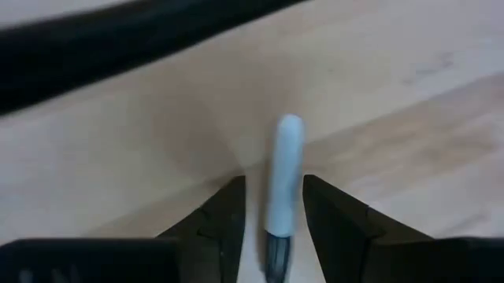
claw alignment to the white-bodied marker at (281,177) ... right: 0.002 meters and up: 0.004 meters
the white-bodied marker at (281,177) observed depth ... 0.110 meters
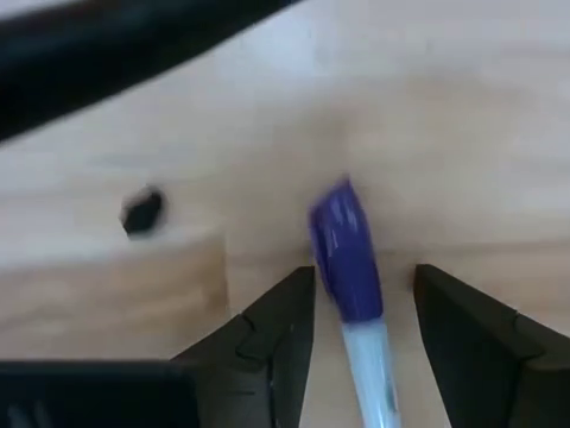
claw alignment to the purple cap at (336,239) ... left: 0.009 meters and up: 0.020 meters
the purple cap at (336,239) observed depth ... 0.088 meters
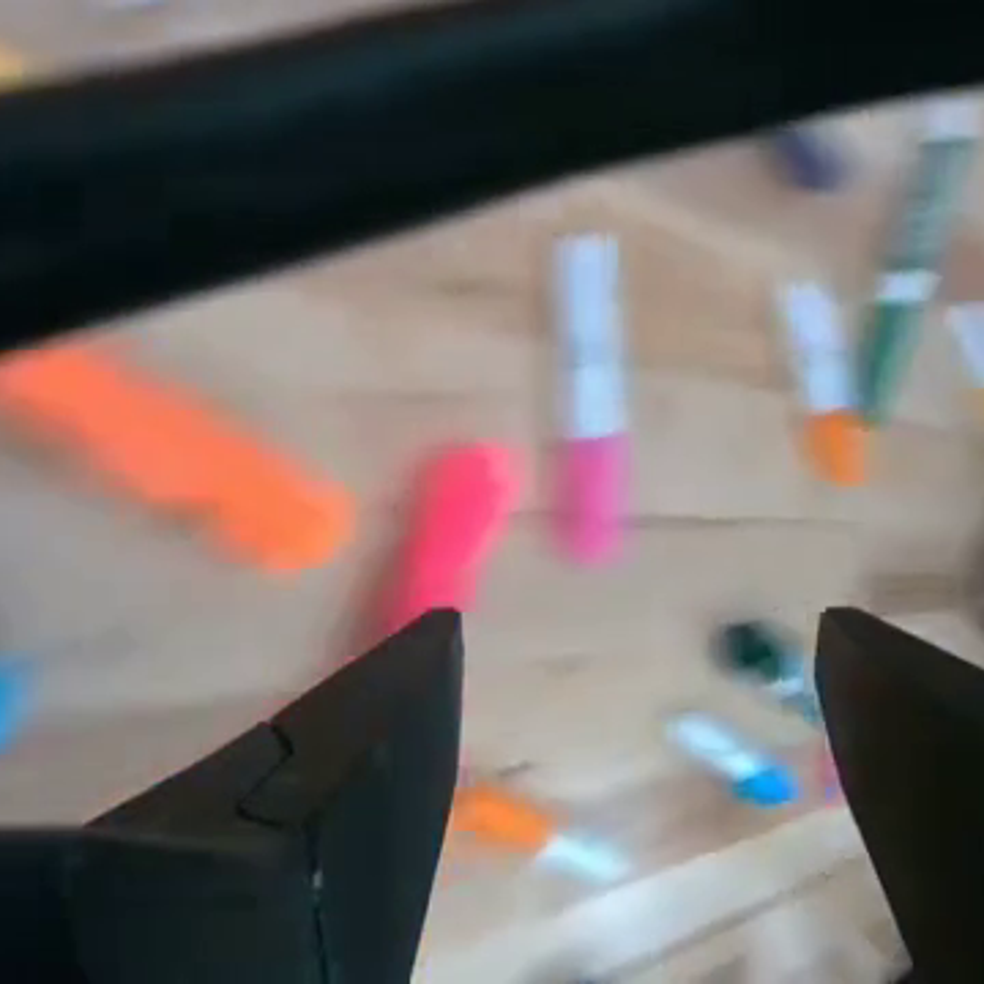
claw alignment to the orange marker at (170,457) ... left: 0.080 meters and up: 0.009 meters
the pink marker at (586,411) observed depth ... 0.229 meters
